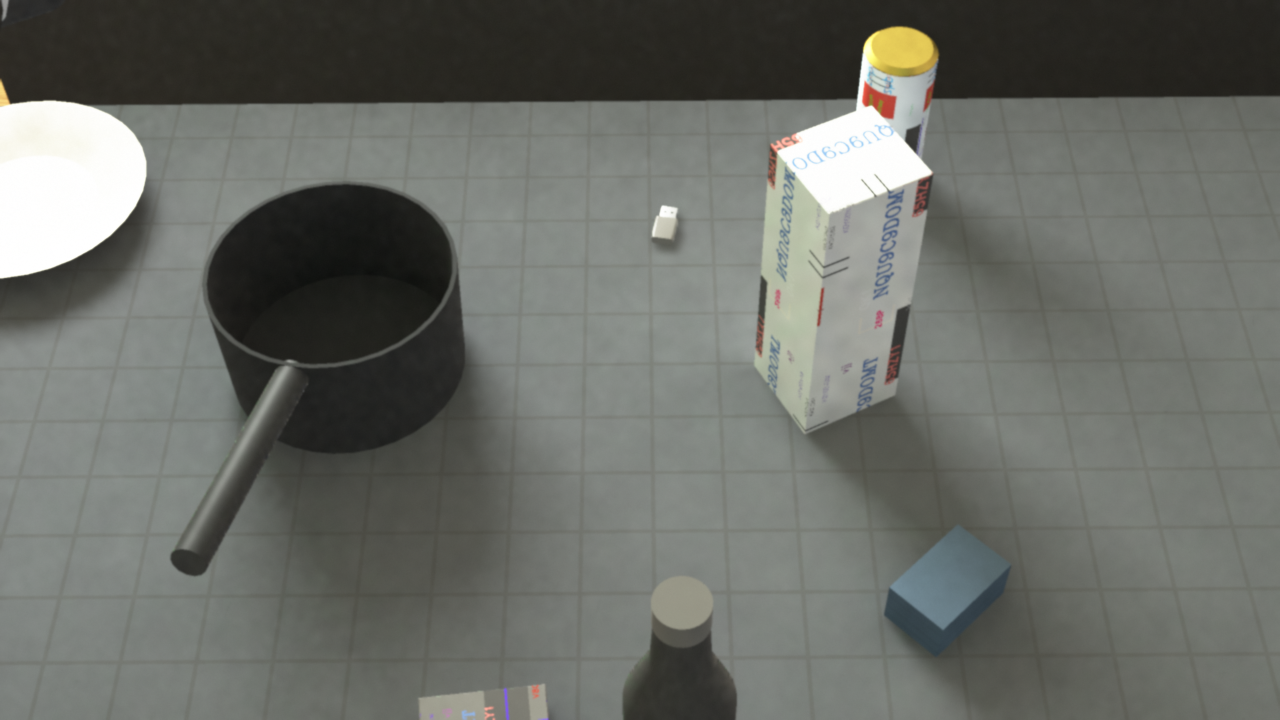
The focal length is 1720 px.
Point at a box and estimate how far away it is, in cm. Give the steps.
Location: (838, 265)
Endpoints: (762, 264), (915, 275)
Span in pixels = sqrt((915 - 762)^2 + (275 - 264)^2) = 153 px
True span: about 9.9 cm
Distance from the camera = focal length * true span / span in pixels = 1720 * 9.9 / 153 = 111.3 cm
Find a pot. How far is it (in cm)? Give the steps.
Location: (327, 308)
Endpoints: (229, 373), (449, 398)
Span in pixels = sqrt((449 - 229)^2 + (398 - 373)^2) = 221 px
True span: about 14.9 cm
Distance from the camera = focal length * true span / span in pixels = 1720 * 14.9 / 221 = 116.0 cm
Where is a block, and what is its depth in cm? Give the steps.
Location: (946, 590)
Endpoints: (904, 630), (989, 548)
Span in pixels = sqrt((989 - 904)^2 + (630 - 548)^2) = 118 px
True span: about 7.5 cm
Distance from the camera = focal length * true span / span in pixels = 1720 * 7.5 / 118 = 109.3 cm
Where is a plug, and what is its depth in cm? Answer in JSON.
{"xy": [665, 226], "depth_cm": 130.0}
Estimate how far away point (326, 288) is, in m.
1.267
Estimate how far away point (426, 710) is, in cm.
101.9
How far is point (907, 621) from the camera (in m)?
1.073
